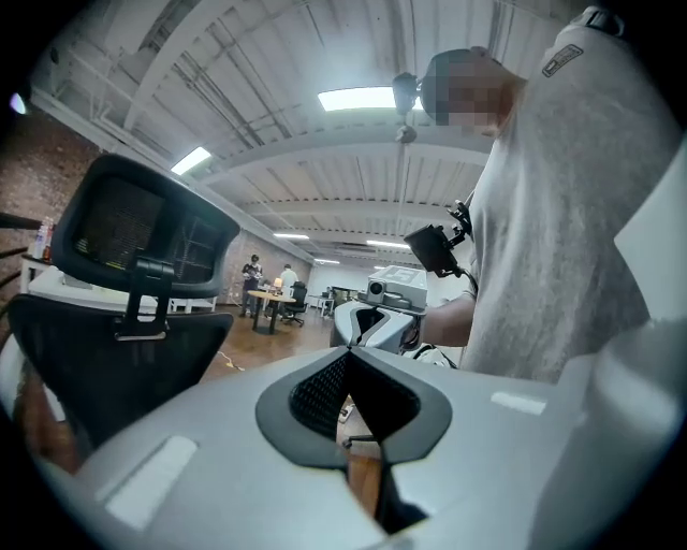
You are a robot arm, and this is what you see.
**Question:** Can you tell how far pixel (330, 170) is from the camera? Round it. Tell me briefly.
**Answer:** It's 245 cm away.

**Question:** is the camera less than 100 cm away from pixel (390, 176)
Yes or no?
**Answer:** No.

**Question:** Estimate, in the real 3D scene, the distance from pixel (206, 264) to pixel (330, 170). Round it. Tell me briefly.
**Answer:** Straight line: 276 cm.

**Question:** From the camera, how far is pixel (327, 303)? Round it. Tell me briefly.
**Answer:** Pixel (327, 303) sits about 533 cm away.

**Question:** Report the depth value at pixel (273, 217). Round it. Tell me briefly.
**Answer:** 455 cm or so.

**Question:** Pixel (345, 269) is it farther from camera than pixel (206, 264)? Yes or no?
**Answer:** Yes.

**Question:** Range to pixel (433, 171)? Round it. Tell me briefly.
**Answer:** Estimated at 202 cm.

